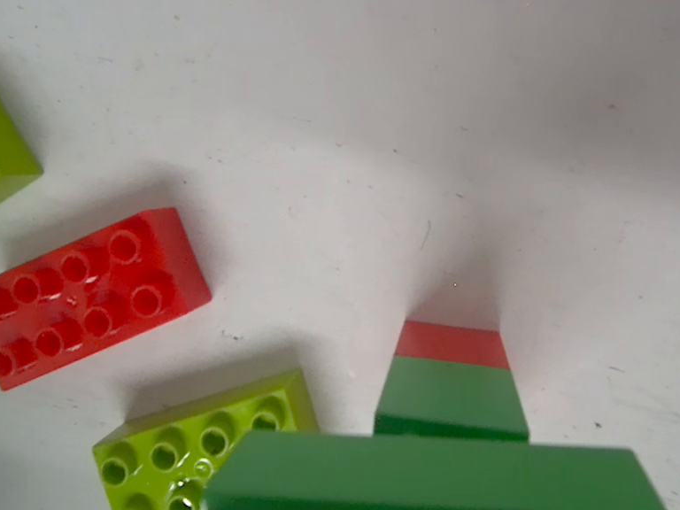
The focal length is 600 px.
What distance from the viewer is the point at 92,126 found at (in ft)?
0.679

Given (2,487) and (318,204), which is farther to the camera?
(2,487)

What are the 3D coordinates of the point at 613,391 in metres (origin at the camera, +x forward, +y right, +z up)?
(0.187, 0.091, -0.042)

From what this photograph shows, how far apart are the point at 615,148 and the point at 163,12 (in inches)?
5.90

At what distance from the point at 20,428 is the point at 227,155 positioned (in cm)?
11.5

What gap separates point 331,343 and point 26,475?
11.6 cm

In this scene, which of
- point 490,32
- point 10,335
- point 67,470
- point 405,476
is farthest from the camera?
point 67,470

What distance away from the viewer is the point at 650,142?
0.175 m

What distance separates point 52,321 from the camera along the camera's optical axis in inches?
7.82

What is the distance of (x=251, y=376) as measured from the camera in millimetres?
208

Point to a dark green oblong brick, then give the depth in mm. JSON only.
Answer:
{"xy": [435, 502], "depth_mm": 75}

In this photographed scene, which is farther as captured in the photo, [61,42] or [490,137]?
[61,42]

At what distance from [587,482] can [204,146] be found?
0.157m

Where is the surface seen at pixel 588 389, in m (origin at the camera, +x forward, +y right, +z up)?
(0.188, 0.083, -0.041)

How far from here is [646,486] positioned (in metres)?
0.077

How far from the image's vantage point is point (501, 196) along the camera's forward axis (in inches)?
7.31

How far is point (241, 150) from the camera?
0.653 feet

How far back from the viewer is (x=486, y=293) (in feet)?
0.624
